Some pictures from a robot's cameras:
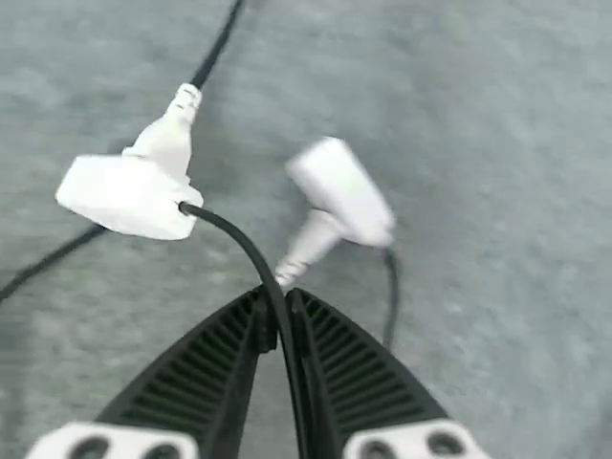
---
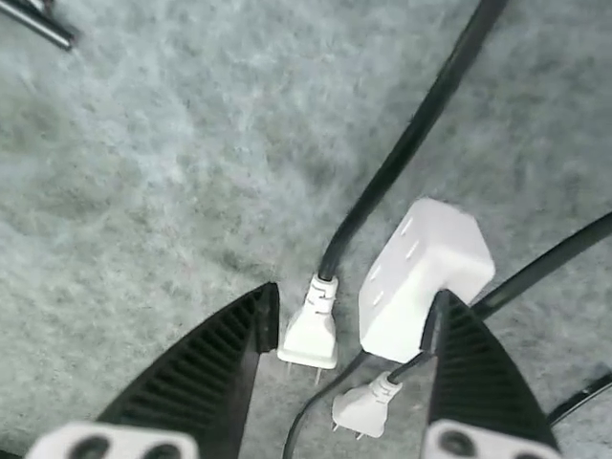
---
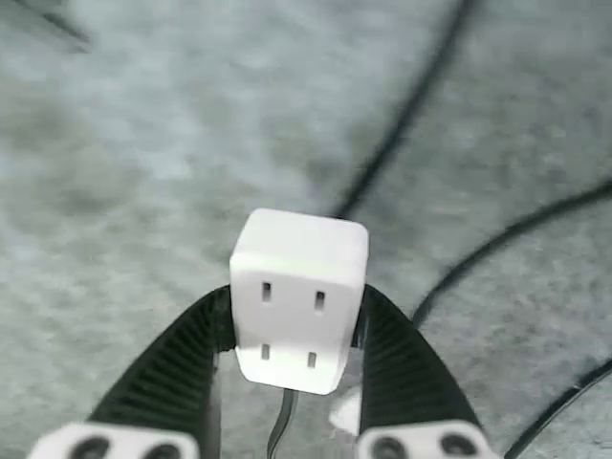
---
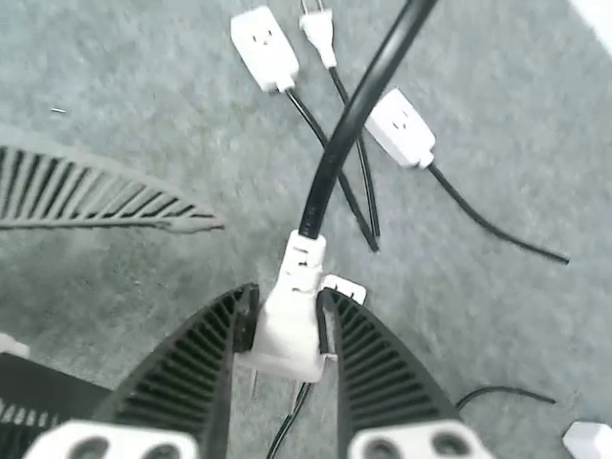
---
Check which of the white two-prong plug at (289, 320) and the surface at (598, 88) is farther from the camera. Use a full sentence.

In this photo, of the white two-prong plug at (289, 320) and the surface at (598, 88), the more distant one is the surface at (598, 88).

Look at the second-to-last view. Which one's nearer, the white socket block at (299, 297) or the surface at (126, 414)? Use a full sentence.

Of the surface at (126, 414) and the white socket block at (299, 297), the one nearer the lens is the surface at (126, 414).

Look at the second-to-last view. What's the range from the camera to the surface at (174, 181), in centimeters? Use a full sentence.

The image puts the surface at (174, 181) at a depth of 15 centimeters.

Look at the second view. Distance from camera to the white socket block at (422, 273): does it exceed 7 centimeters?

yes

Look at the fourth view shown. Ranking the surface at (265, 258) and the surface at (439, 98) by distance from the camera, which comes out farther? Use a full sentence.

Comparing the surface at (265, 258) with the surface at (439, 98), the object at greater depth is the surface at (439, 98).

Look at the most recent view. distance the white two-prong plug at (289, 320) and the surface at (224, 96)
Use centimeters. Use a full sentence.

Measured in 3D, the distance from the white two-prong plug at (289, 320) to the surface at (224, 96) is 22 centimeters.

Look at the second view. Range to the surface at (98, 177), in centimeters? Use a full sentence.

The surface at (98, 177) sits 14 centimeters from the camera.

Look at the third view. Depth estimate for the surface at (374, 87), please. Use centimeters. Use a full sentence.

Looking through the camera, the surface at (374, 87) is about 13 centimeters away.

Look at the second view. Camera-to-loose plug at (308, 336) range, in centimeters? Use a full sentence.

The scene depth at the loose plug at (308, 336) is 16 centimeters.

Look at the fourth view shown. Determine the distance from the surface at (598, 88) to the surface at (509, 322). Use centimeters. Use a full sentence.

The surface at (598, 88) and the surface at (509, 322) sit about 22 centimeters from each other.

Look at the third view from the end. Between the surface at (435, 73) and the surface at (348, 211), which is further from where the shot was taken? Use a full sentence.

Checking the surface at (348, 211) against the surface at (435, 73), the farther from the camera turns out to be the surface at (348, 211).

